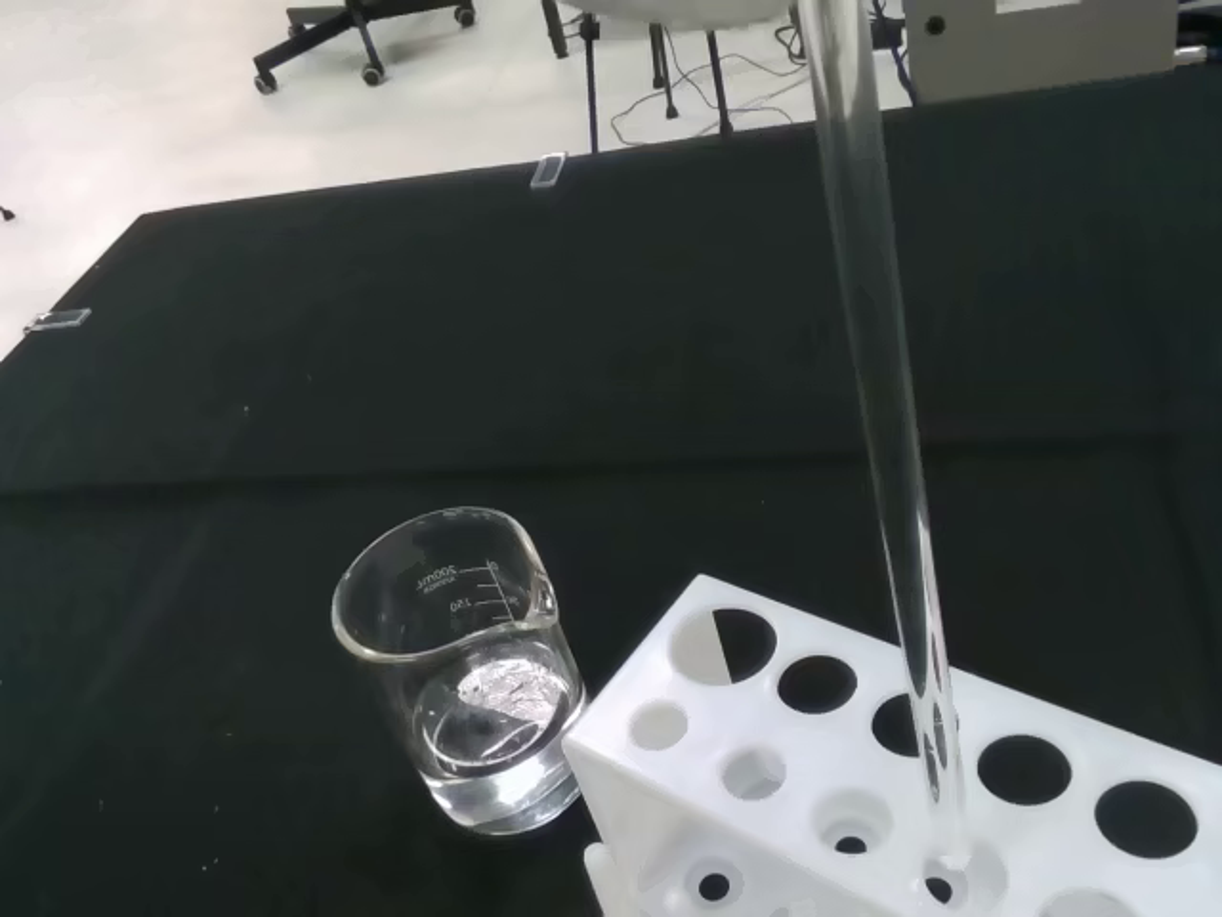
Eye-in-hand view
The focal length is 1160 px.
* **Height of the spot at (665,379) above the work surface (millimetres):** 0
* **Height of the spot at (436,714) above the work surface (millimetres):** 64
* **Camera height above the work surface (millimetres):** 344
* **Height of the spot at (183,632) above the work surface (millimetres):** 0
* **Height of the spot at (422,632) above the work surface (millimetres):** 55
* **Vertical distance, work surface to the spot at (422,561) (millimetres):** 82
